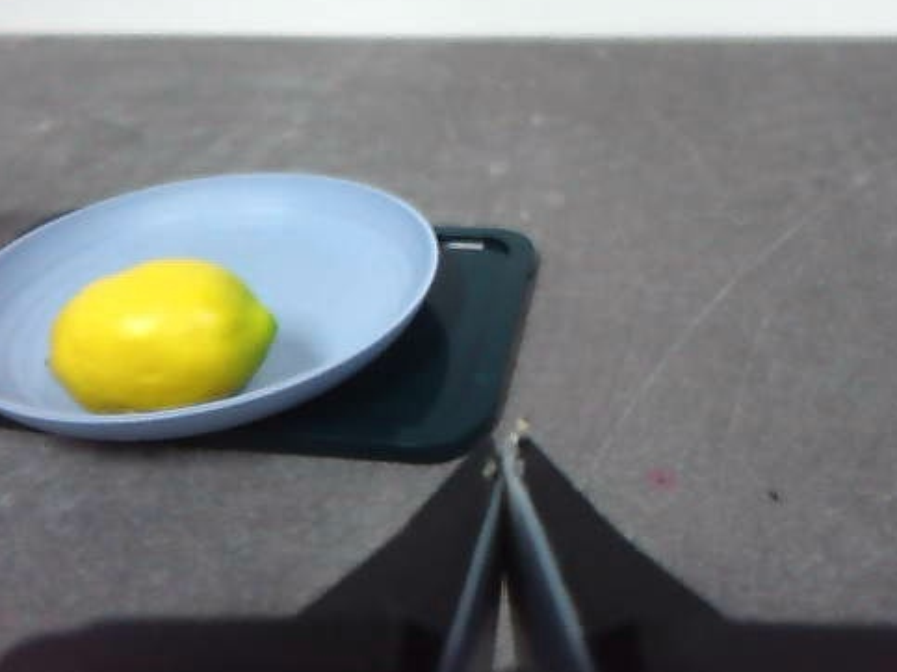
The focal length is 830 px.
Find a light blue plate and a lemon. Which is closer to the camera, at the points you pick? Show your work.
Light blue plate: at (335, 253), depth ≈ 40.5 cm
Lemon: at (162, 335), depth ≈ 28.3 cm
Compare the depths: 28.3 < 40.5
Closer: lemon
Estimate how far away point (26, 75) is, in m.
0.690
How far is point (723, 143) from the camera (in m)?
0.529
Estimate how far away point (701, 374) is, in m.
0.338
